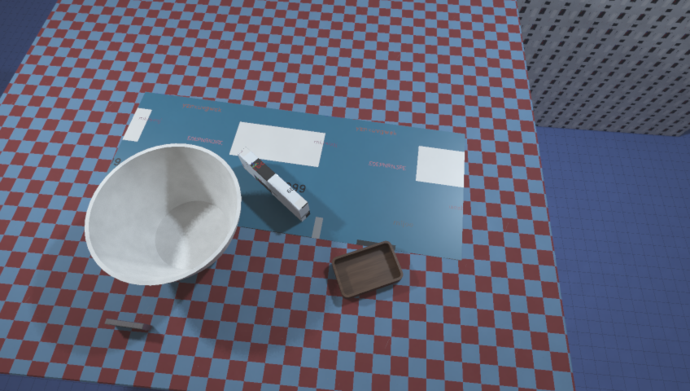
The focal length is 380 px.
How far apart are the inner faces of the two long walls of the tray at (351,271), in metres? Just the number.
0.054
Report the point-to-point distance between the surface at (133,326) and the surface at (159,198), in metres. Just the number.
0.184
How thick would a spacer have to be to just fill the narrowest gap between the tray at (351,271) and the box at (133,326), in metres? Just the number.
0.265
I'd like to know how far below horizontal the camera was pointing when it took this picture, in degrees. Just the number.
65
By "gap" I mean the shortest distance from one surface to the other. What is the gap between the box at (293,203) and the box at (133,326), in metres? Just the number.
0.252
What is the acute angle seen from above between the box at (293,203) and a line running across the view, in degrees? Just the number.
43
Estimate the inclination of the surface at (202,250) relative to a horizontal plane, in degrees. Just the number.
0
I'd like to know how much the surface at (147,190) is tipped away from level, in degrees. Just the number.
67
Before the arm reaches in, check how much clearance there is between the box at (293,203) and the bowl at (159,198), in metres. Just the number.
0.050
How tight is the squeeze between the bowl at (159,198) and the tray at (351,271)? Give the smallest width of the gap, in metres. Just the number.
0.143
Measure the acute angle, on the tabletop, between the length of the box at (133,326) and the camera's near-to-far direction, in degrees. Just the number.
83
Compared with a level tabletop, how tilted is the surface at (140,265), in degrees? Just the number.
67
